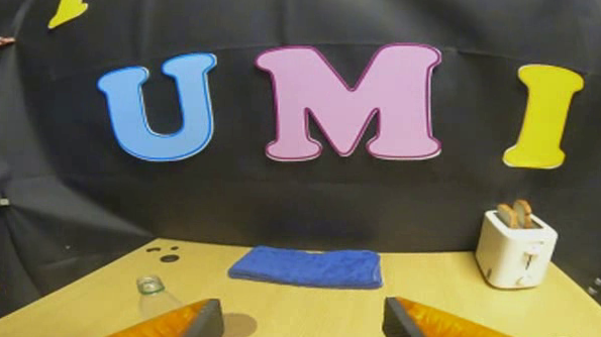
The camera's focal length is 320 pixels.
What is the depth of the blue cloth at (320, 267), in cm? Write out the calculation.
True span ≈ 36.6 cm
Opposite edges: (235, 264), (380, 270)
Span in the image = √((380 − 235)² + (270 − 264)²) = 145 px
Distance = focal length × true span ÷ span in the image = 320 × 36.6 ÷ 145 = 80.8 cm
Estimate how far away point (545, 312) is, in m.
0.486
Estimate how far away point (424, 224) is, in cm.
78.1
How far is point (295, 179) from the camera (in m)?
0.787
